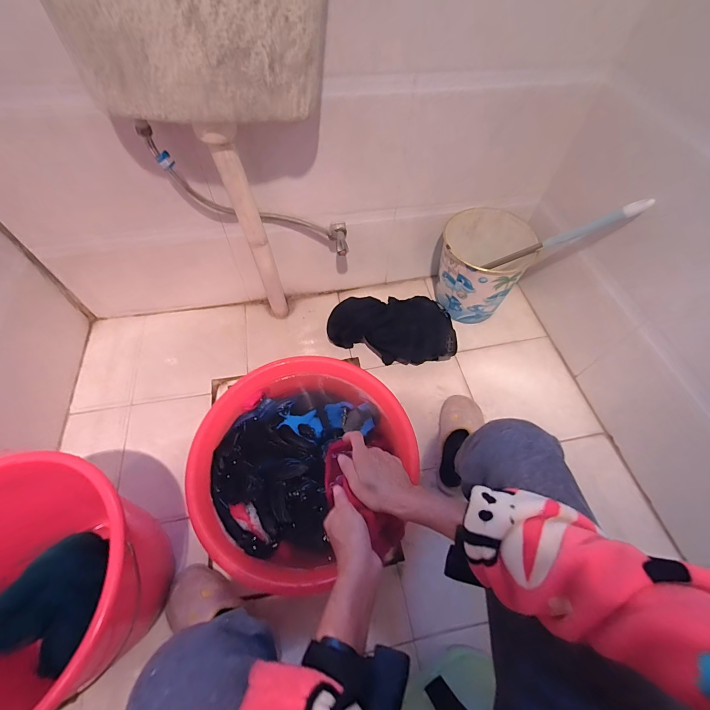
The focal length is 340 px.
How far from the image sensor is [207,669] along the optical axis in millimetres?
313

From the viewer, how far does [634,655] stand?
11.30 inches

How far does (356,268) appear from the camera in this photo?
1071 millimetres

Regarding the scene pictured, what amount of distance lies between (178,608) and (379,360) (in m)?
0.71

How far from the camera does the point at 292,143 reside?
0.71 meters

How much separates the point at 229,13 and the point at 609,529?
3.977 ft

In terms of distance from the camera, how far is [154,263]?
95.5 cm

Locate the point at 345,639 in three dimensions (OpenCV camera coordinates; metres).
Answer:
(-0.010, 0.270, 0.338)

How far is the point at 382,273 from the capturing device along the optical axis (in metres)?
1.13

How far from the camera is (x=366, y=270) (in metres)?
1.09

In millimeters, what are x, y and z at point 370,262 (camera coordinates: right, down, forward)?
(47, -297, 1064)

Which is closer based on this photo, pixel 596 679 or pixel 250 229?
pixel 596 679

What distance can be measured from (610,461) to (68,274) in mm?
1515

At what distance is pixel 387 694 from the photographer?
321 mm

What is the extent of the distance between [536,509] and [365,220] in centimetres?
79.5

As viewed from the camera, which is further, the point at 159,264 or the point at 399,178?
the point at 159,264

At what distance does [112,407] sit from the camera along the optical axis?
3.026ft

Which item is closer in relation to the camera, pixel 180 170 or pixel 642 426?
pixel 180 170

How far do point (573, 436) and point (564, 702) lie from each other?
0.67m

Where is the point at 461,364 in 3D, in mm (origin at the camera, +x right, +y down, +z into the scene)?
(316, 23, 1020)

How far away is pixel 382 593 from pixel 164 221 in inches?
39.31

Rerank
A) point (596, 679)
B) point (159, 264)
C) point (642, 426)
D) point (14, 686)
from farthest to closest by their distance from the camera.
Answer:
point (159, 264) → point (642, 426) → point (14, 686) → point (596, 679)

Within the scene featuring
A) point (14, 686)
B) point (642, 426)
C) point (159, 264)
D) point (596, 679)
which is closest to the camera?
point (596, 679)
